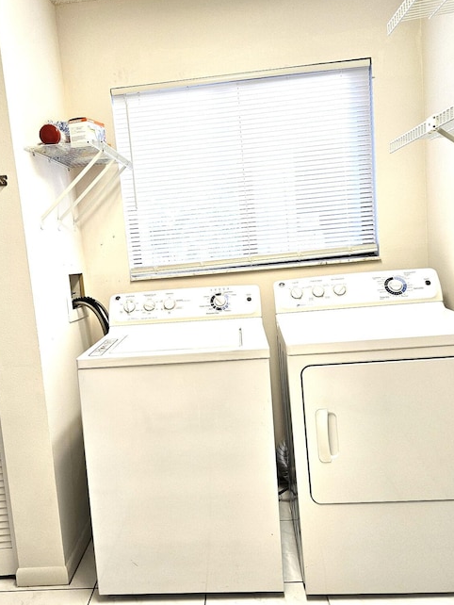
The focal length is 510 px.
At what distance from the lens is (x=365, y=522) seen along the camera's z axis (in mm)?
1816

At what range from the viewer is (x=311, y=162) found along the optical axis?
2.60 m

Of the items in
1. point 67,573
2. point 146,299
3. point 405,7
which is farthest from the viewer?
point 146,299

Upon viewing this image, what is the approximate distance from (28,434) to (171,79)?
1.78 meters

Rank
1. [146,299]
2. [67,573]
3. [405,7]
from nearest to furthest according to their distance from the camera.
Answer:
[405,7] → [67,573] → [146,299]

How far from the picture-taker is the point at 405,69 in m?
2.51

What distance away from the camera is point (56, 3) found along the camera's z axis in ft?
8.12

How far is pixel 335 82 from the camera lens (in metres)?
2.55

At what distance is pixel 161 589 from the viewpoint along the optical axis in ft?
6.24

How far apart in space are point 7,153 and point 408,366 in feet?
5.32

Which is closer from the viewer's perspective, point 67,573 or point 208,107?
point 67,573

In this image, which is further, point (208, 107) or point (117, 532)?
point (208, 107)

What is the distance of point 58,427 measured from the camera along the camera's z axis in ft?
6.87

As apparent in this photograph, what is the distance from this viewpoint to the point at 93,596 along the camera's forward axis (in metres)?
1.96

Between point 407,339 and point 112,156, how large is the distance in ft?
4.67

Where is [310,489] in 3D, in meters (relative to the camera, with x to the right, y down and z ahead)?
(0.29, 0.65, 1.82)

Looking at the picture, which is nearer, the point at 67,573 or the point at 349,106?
the point at 67,573

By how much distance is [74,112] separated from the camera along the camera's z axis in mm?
2560

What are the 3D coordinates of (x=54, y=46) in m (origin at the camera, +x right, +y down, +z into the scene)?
(-0.84, -1.24, 2.44)

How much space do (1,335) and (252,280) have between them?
1.25 metres

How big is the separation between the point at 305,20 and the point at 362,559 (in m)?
2.34

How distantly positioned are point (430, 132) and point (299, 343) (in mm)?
782

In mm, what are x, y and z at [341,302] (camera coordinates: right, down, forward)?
(515, -2, 2360)
